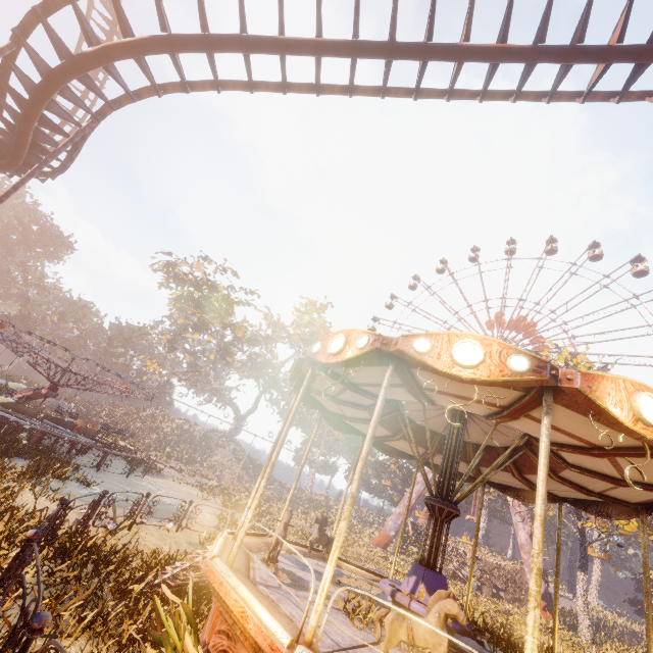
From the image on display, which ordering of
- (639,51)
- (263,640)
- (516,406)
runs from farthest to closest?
(639,51), (516,406), (263,640)

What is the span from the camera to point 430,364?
4.22 metres

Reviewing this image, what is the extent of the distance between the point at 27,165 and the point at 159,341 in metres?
57.6

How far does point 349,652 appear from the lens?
12.6ft

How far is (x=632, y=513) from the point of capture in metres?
6.81

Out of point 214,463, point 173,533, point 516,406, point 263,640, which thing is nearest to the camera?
point 263,640

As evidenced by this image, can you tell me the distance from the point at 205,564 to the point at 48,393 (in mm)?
19403

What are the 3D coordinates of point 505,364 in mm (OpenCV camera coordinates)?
(2177, 465, 3969)

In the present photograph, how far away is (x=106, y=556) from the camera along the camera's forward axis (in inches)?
262

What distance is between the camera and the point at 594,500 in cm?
762

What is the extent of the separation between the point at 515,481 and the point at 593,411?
5.56m

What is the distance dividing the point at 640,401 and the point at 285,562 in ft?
22.2

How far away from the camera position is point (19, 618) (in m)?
3.12

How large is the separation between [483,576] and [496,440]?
3360cm

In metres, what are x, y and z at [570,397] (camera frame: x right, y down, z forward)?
(3.05, 0.88, 4.07)

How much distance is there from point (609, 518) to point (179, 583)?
30.3 feet

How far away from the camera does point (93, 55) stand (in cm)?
768

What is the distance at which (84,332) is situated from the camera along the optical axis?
66.3 meters

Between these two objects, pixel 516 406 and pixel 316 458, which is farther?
pixel 316 458

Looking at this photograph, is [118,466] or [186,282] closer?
[118,466]

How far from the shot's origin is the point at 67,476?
11.3 m

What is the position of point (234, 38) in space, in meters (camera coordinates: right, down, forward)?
(-2.18, -6.79, 7.70)

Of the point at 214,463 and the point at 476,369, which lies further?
the point at 214,463
